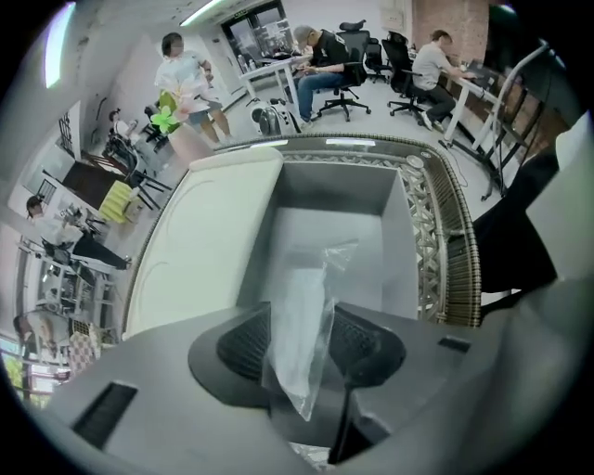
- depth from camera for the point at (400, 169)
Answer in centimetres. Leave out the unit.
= 21.0
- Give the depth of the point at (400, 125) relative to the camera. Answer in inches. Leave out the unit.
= 48.1
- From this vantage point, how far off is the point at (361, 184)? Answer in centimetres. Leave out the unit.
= 14.9
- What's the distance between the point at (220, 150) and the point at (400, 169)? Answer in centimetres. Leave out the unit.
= 44.7
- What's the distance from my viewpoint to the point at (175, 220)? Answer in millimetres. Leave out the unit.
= 137
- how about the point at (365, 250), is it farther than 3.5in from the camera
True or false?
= True.
